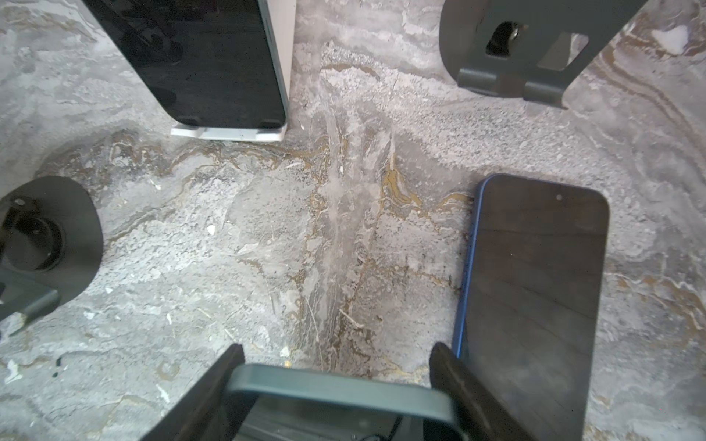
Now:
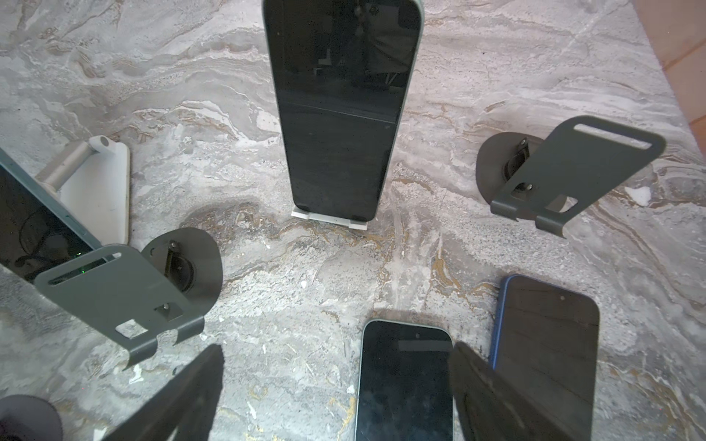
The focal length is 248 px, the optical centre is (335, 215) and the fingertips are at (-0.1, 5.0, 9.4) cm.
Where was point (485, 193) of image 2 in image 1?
[452, 68]
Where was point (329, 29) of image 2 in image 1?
out of view
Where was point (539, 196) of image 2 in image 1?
[528, 48]
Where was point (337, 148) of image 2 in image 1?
out of view
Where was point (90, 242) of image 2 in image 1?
out of view
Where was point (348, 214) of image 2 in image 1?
[253, 121]
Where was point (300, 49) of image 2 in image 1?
out of view
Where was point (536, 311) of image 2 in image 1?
[522, 220]
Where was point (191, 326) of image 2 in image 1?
[43, 305]
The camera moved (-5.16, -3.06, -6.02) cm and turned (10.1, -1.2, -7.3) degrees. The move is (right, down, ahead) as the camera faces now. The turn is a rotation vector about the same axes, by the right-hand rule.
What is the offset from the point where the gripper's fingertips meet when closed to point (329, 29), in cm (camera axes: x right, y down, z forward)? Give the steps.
In image 1: out of view, so can't triangulate
Depth ~ 10.8 cm
Right of the camera ~ -0.2 cm
Down from the camera ~ -7.6 cm
From the fingertips = (right, down, depth) - fingertips = (-0.2, -7.6, 10.8) - (-0.1, 5.0, 9.4) = (-0.1, -12.6, 1.4) cm
Between the fingers? no
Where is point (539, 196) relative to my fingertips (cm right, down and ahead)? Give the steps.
In image 1: (528, 48)
Lens distortion: small
Corrected for the turn = (528, 48) rotated by (-10.1, 1.2, 7.3) degrees = (535, 126)
Parallax in y = 126 - 196 = -70 px
Pixels from centre = 126 - 215 = -89 px
Depth = (focal length * move down - pixels from centre * move ahead) / parallax = (248 * (-3.06) - (-89) * (-6.02)) / (-70) = (-758.88 - 535.78) / (-70) = -1294.66 / (-70) = 18.5 cm
Right of the camera ~ 15.3 cm
Down from the camera ~ -1.3 cm
From the fingertips = (right, down, depth) - fingertips = (15.3, -1.3, 18.5) - (-0.1, 5.0, 9.4) = (15.4, -6.3, 9.1) cm
Between the fingers? no
